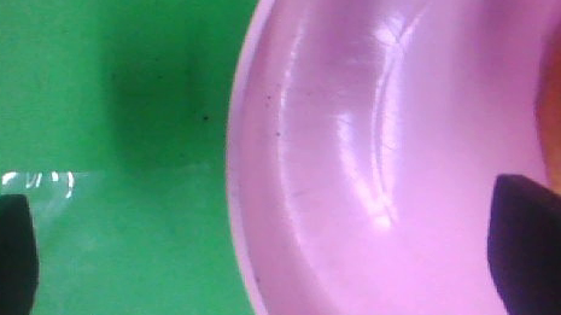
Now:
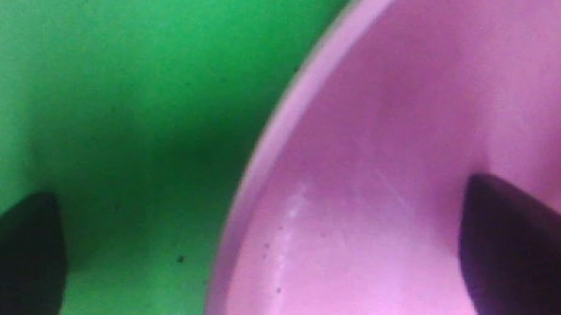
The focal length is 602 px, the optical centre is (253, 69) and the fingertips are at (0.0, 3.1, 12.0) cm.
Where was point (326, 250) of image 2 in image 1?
[311, 105]
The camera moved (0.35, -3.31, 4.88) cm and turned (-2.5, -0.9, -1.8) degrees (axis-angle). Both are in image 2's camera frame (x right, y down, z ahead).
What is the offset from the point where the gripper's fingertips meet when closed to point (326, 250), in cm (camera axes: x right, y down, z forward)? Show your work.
In image 1: (311, 105)
Lens distortion: small
With the camera's turn undone = (311, 105) rotated by (2.5, 0.9, 1.8) degrees = (320, 81)
Shift in y = 81 - 250 = -169 px
Pixels from centre = 81 - 69 = 12 px
Depth = (focal length * move down - pixels from centre * move ahead) / shift = (602 * (-3.31) - 12 * 4.88) / (-169) = (-1992.62 - 58.56) / (-169) = -2051.18 / (-169) = 12.1 cm
Right of the camera = (x - centre x) * depth / focal length = (326 - 253) * 12.1 / 602 = 1.5 cm
Down from the camera = (y - centre y) * depth / focal length = (250 - 69) * 12.1 / 602 = 3.6 cm
From the fingertips = (right, down, depth) - fingertips = (1.5, 3.6, 12.1) - (0.0, 3.1, 12.0) = (1.5, 0.5, 0.1) cm
Would closing now pinch that exact spot? yes
